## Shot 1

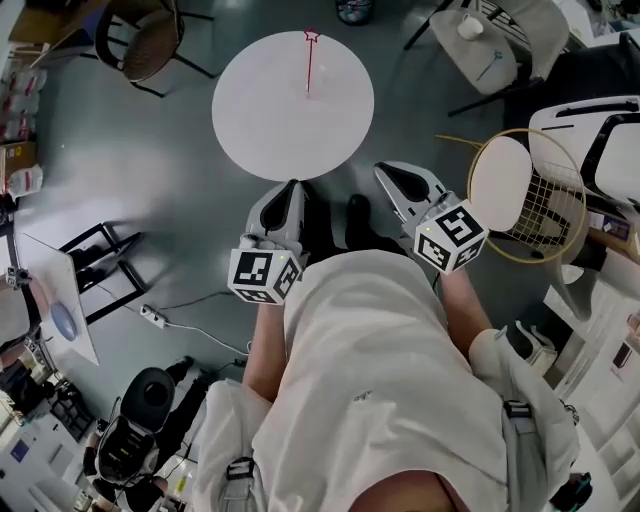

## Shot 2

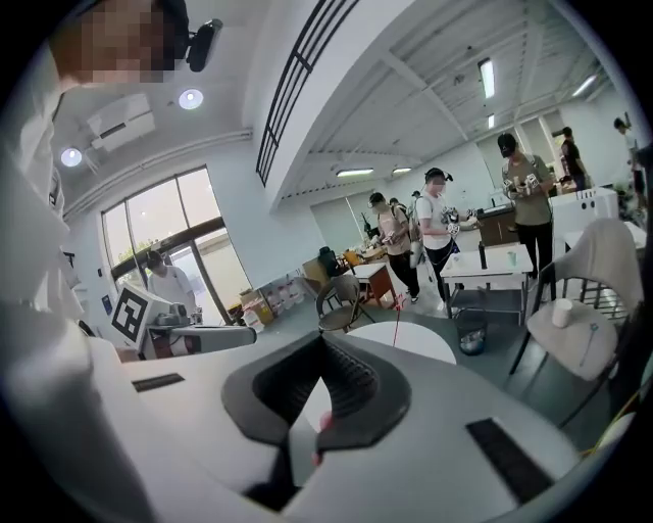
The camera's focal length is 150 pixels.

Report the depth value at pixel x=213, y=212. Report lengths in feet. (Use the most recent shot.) Roughly 11.7ft.
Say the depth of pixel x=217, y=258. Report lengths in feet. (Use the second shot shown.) Roughly 11.8ft.
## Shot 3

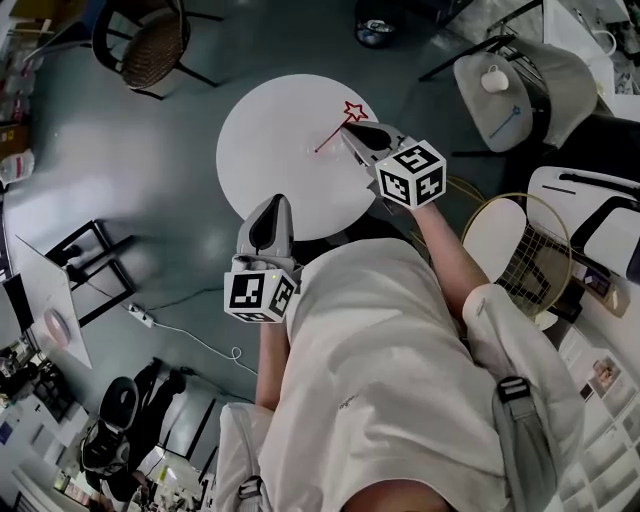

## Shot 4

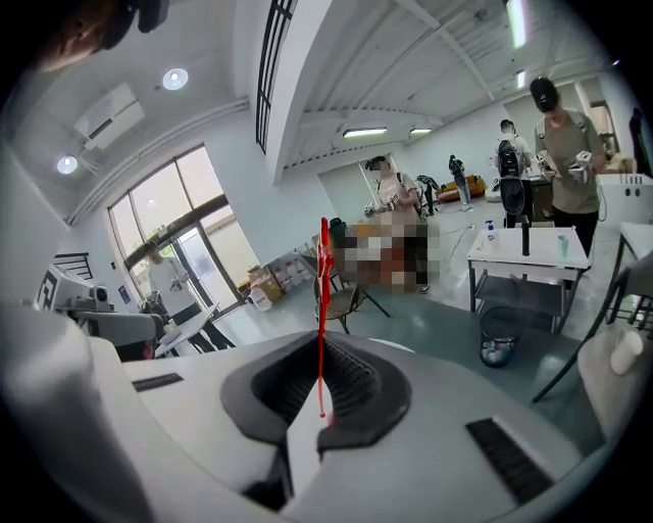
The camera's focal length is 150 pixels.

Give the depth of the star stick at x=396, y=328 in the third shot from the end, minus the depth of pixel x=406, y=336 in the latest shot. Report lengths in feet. -1.6ft.
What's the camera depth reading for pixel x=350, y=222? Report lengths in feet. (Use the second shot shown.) Roughly 17.8ft.
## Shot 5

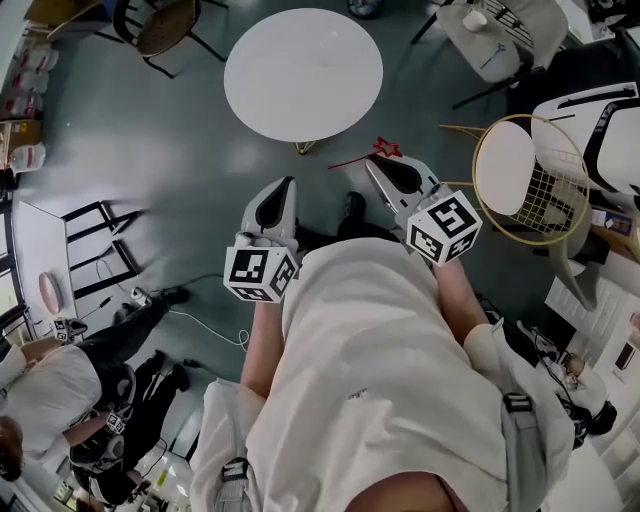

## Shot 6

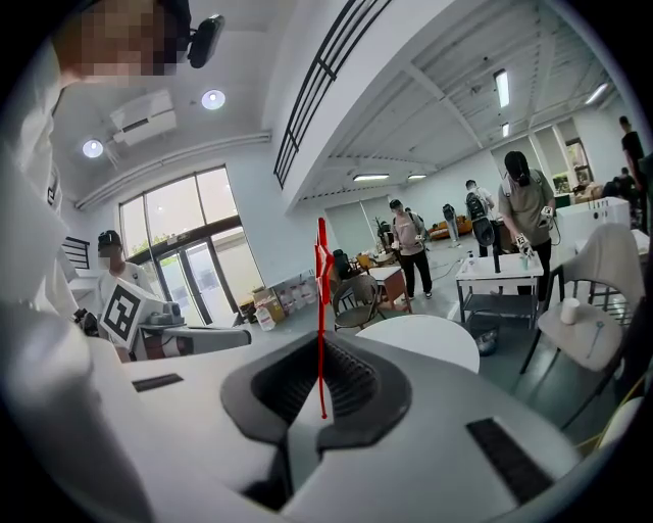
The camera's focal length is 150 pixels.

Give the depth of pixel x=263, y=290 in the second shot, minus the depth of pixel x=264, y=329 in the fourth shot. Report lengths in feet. 3.7ft.
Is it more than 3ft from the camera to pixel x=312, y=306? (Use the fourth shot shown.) Yes.
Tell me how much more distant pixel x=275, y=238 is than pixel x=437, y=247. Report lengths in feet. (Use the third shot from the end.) Roughly 4.3ft.
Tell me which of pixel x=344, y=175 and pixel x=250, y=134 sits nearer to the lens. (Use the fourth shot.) Pixel x=250, y=134.
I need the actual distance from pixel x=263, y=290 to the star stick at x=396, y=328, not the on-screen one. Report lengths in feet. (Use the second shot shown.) Roughly 11.0ft.
